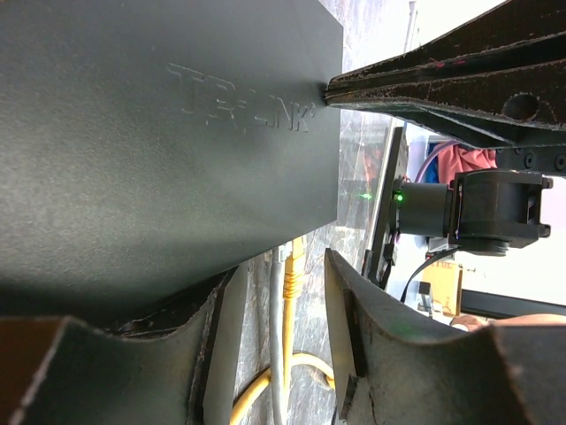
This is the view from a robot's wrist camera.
i need the depth for the surface at [70, 49] ~6.0 cm.
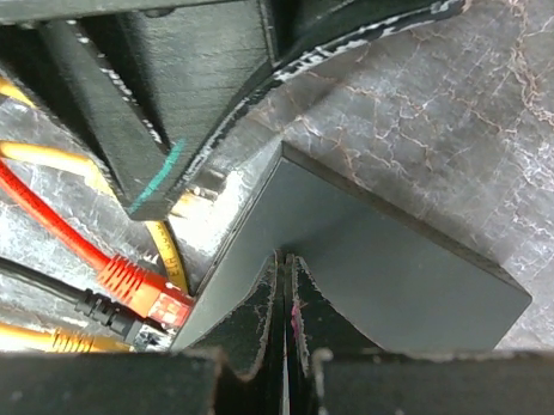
i need the depth for the surface at [492, 217] ~17.3 cm.
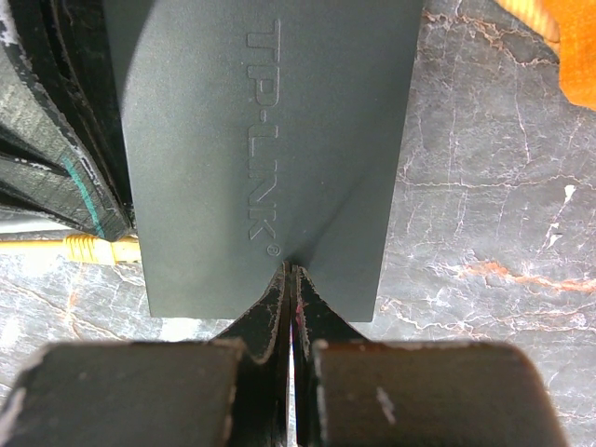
i need the depth for the surface at [141, 193] ~13.8 cm.
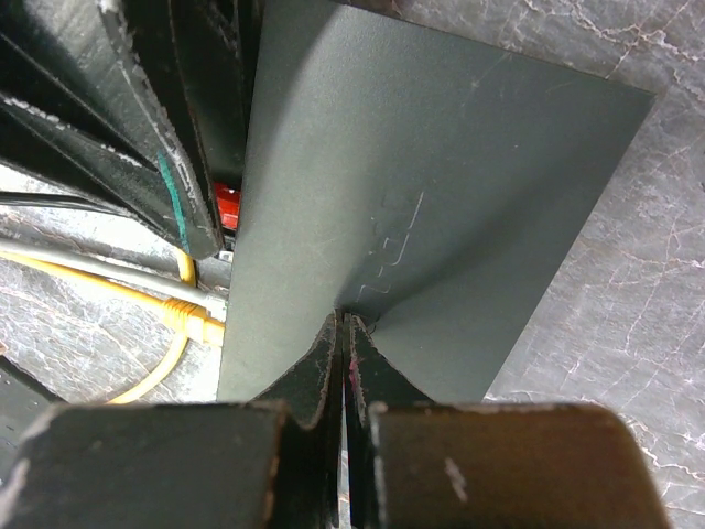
i need the depth for the surface at [440, 17] ~12.5 cm.
